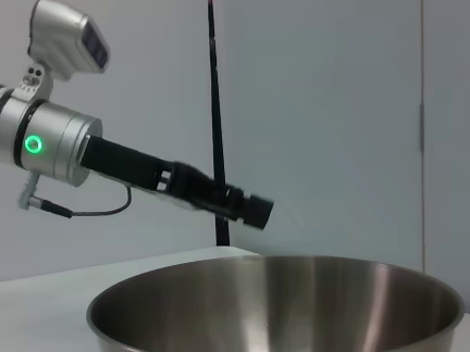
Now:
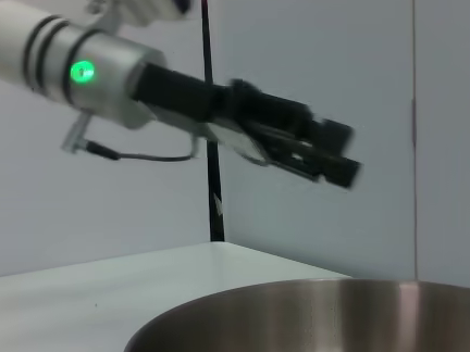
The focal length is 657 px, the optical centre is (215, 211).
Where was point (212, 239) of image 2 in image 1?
[217, 244]
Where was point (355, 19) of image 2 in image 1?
[362, 24]
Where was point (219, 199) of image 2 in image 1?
hidden
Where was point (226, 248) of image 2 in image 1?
[232, 253]
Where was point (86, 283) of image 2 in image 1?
[91, 288]
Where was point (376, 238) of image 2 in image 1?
[383, 244]
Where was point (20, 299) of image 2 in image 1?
[24, 304]
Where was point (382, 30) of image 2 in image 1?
[389, 36]
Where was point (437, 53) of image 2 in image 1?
[445, 59]
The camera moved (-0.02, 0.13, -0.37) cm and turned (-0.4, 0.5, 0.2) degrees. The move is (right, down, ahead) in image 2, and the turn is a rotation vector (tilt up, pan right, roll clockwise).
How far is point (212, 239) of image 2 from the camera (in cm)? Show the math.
In image 1: (217, 244)
Lens distortion: small
Without the rotation = (217, 244) rotated by (0.4, -0.5, -0.2) degrees = (211, 239)
Parallax in x = 211 − 212 = -1 px, too small to triangulate
Depth by eye ≈ 103.5 cm
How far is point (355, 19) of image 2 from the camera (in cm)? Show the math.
In image 1: (362, 24)
Lens distortion: small
Without the rotation = (362, 24) rotated by (0.4, -0.5, -0.2) degrees = (356, 19)
Parallax in x = 356 − 355 = 1 px, too small to triangulate
Depth by eye ≈ 70.9 cm
